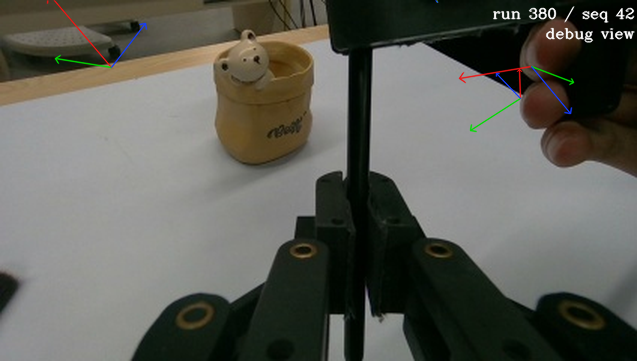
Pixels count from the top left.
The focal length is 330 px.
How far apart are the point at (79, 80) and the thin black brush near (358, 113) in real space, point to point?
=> 444 mm.
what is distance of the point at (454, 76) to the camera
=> 434 mm.
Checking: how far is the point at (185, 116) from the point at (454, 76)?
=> 341 mm.
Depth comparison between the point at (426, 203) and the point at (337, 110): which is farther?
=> The point at (337, 110).
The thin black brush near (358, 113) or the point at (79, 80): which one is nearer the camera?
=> The thin black brush near (358, 113).
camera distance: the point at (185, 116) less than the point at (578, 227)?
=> No.
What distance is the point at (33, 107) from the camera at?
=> 315 mm.
